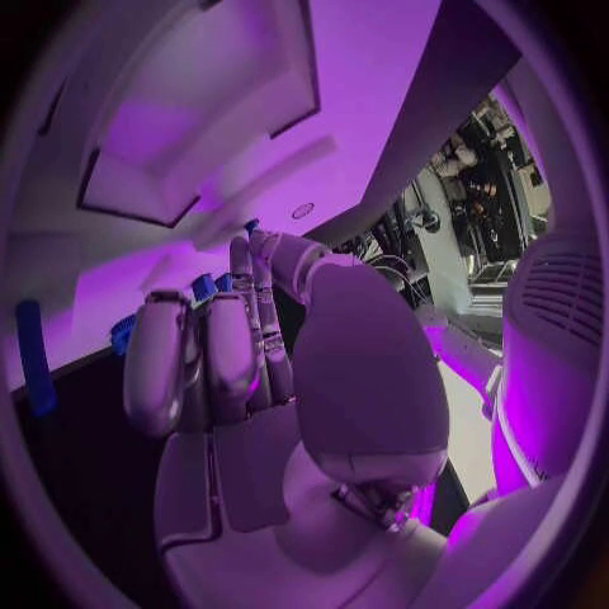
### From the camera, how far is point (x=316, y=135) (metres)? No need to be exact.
Approximately 0.08m.

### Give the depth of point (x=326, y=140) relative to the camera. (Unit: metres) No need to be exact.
The camera is 0.08m from point (x=326, y=140).

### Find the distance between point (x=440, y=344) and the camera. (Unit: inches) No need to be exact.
Approximately 16in.

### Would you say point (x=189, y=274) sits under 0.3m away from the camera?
Yes.

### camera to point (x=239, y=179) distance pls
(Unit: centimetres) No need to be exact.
Its depth is about 8cm.

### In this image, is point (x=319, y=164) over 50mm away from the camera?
Yes.

